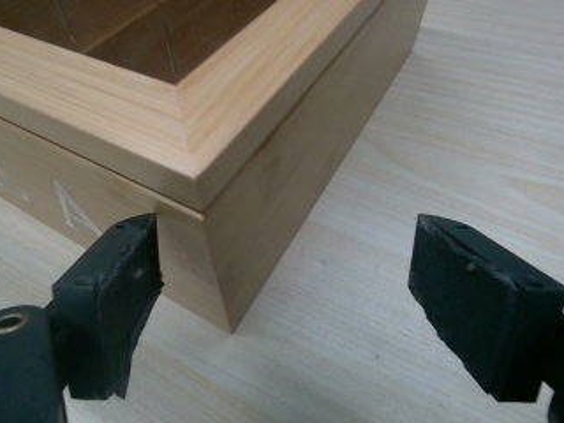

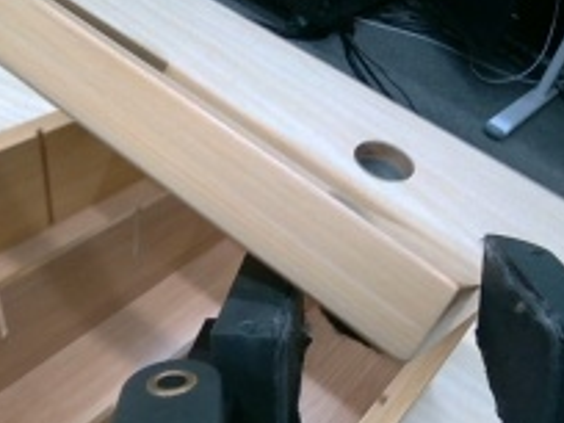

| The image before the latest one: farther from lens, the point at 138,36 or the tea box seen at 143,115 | point at 138,36 |
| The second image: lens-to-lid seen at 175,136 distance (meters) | 0.098 |
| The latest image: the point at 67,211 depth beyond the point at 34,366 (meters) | 0.065 |
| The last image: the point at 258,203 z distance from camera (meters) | 0.092 |
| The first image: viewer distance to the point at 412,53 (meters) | 0.267 |
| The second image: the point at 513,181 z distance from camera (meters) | 0.491 |
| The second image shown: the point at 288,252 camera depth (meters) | 0.089 |
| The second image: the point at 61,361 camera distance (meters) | 0.294 |
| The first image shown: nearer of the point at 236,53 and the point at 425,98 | point at 236,53 |
